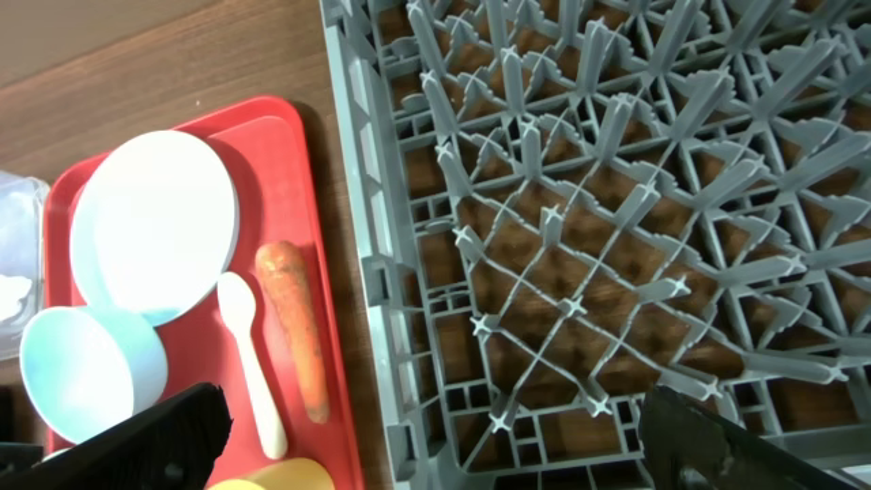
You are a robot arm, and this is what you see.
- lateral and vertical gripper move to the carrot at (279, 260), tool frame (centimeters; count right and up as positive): -11.9, -8.3
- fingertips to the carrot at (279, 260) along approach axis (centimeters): 23.5
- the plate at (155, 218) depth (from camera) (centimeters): 42.1
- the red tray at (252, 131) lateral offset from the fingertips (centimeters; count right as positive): -17.0
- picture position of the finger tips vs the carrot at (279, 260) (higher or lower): lower
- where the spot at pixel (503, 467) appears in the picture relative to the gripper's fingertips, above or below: below
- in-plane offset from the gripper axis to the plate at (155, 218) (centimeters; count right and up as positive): -26.7, -8.1
